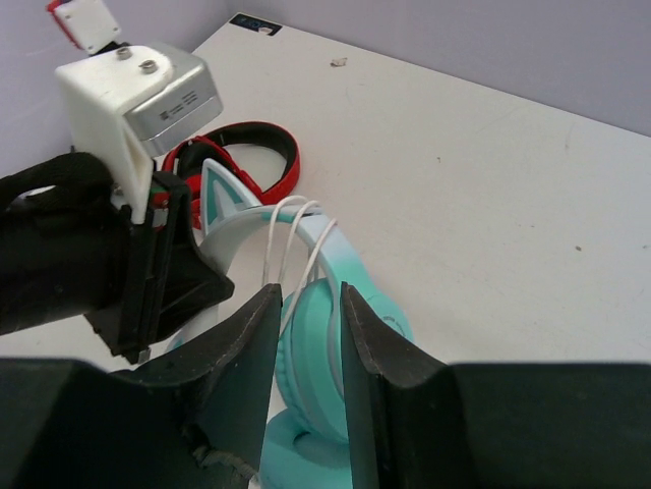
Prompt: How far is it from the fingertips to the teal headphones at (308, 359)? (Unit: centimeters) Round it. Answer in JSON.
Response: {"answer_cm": 6}

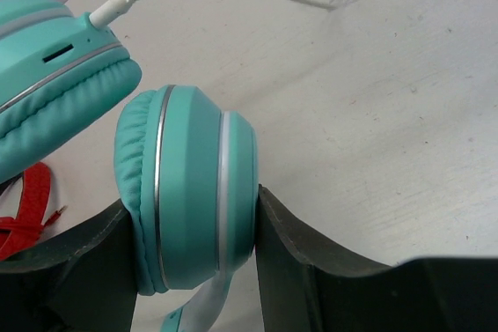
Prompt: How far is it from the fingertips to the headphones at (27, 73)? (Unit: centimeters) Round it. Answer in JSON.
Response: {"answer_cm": 8}

